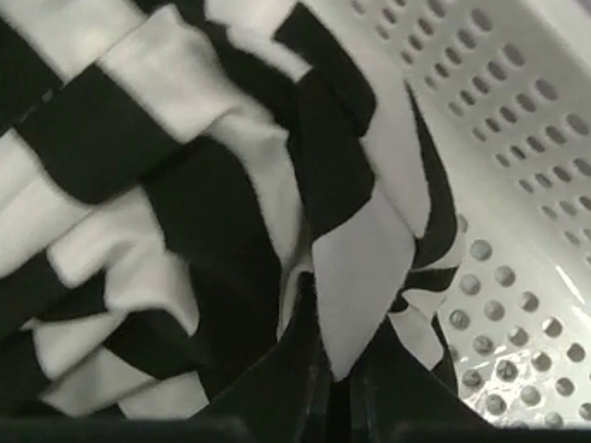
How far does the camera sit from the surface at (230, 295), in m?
About 0.167 m.
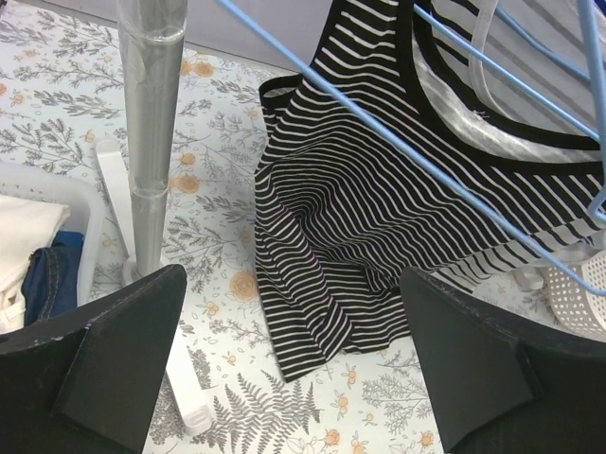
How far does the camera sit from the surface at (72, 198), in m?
About 0.370 m.
